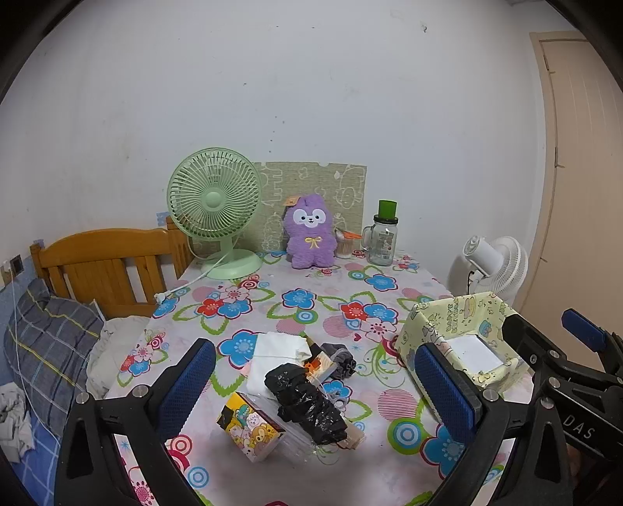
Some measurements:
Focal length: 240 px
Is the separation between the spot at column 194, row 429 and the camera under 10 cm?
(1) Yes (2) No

2

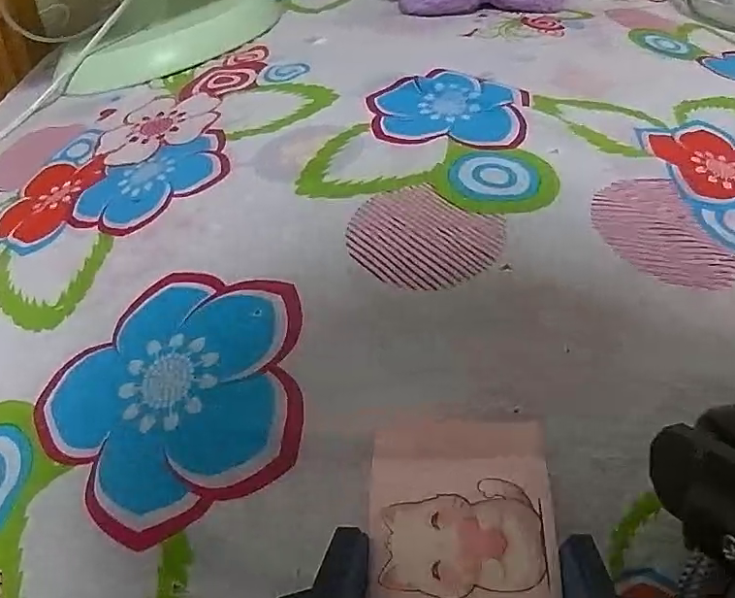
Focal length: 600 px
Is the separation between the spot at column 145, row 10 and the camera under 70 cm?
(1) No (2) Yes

2

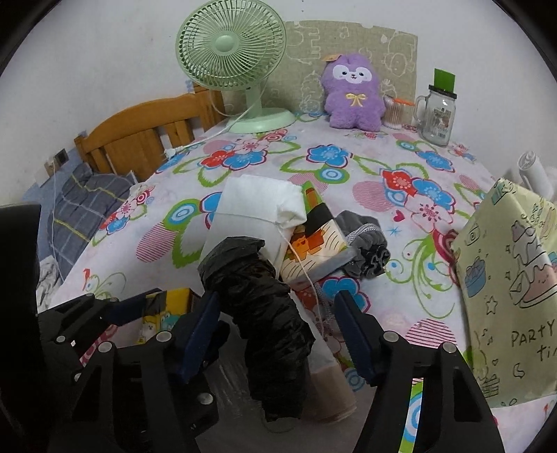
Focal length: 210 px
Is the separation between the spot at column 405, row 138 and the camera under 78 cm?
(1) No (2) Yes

2

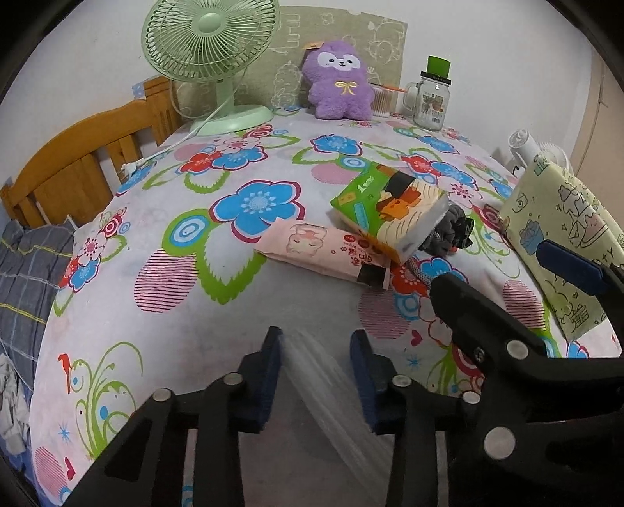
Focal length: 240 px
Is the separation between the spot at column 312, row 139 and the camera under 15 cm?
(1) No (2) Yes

1

